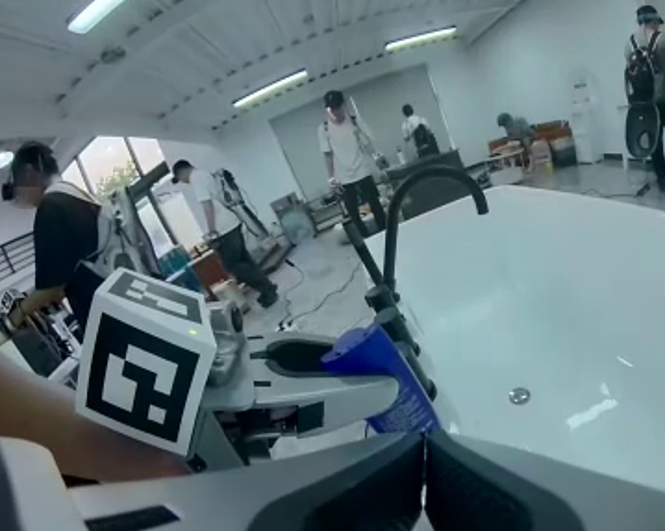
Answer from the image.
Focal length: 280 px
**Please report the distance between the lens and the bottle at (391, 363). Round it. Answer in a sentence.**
The estimated depth of the bottle at (391, 363) from the camera is 0.2 m.

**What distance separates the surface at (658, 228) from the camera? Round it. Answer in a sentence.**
Seen from the camera, the surface at (658, 228) lies at a depth of 0.4 m.

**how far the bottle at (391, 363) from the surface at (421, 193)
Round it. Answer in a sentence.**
As the crow flies, the bottle at (391, 363) to the surface at (421, 193) is 2.1 m.

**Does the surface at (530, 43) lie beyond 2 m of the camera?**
yes

